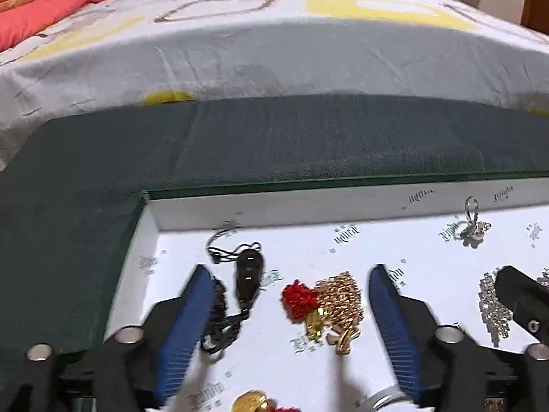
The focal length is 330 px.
1. Keeping the tray @ column 315, row 229 where it is, which way must the pink pillow @ column 55, row 1 be moved to reach it, right or left? Return JSON.
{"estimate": "right"}
2. To be placed on the pink pillow @ column 55, row 1, does the red ornament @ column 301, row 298 have to go down or up in the frame? Return JSON.
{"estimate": "up"}
3. With respect to the red ornament, where is the pink pillow @ column 55, row 1 in depth from the camera: farther or closer? Return JSON.
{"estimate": "farther"}
4. Toward the tray @ column 315, row 229: does the pink pillow @ column 55, row 1 go closer to the camera or farther from the camera? Return JSON.
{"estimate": "closer"}
